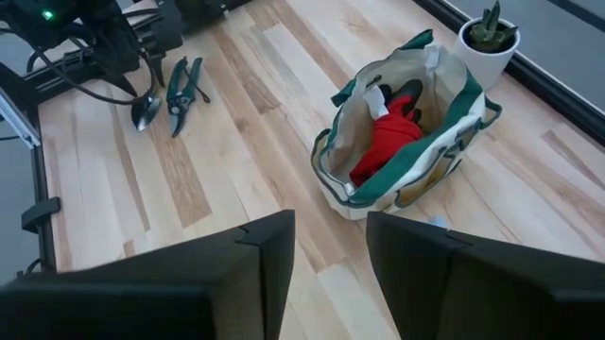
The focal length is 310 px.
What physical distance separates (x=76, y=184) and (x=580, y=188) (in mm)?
722

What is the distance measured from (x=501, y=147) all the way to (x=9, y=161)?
2.623ft

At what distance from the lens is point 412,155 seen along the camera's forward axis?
0.291 metres

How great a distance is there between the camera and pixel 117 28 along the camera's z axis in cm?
44.2

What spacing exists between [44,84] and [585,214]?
0.901 meters

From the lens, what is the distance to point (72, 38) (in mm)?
425

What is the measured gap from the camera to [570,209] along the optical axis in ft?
1.202

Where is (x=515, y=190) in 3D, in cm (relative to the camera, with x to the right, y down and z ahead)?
(27.1, 2.5, 38.7)

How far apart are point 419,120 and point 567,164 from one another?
0.209m

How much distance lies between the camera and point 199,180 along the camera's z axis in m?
0.462

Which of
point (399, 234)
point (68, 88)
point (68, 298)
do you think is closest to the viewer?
point (68, 298)

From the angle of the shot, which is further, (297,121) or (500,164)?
(297,121)

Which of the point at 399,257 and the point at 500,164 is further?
the point at 500,164

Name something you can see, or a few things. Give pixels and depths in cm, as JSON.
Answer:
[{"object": "red glove", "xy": [388, 142], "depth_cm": 33.8}]

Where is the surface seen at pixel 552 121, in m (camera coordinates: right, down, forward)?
(0.346, -0.069, 0.420)

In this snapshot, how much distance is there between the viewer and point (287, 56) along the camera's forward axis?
55.3 cm

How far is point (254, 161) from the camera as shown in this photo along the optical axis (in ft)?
1.520

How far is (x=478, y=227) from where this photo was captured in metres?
0.373
